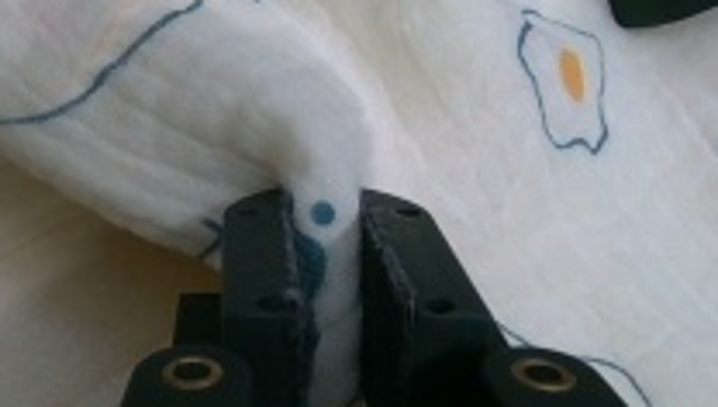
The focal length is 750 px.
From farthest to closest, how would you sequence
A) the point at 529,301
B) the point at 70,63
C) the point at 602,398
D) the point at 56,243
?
the point at 56,243, the point at 529,301, the point at 70,63, the point at 602,398

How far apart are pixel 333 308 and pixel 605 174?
0.061 m

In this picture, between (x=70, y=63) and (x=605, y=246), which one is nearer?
(x=70, y=63)

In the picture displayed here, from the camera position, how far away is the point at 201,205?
9.5 cm

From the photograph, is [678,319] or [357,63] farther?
[678,319]

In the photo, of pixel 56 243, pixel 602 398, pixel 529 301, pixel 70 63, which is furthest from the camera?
pixel 56 243

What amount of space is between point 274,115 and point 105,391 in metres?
0.064

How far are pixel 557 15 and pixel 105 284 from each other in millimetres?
95

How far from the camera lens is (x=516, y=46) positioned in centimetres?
11.6

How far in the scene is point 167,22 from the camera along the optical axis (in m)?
0.092

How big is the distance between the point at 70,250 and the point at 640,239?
0.100m

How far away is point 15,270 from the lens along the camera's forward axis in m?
0.129

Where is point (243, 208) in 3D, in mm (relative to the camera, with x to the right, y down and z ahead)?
(-14, 1, 91)

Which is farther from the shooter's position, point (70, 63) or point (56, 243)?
point (56, 243)

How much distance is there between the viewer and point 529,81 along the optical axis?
0.117m

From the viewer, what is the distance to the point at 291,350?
75 mm

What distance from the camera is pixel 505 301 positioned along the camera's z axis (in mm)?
111

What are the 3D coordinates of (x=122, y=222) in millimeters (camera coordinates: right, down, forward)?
(-31, 3, 96)

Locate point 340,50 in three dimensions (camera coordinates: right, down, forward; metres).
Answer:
(-0.003, -0.021, 0.106)

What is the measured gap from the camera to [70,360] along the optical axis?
12.6 cm

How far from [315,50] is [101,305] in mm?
64

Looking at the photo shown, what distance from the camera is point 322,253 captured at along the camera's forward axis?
9.3 cm

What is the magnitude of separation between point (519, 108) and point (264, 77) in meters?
0.042
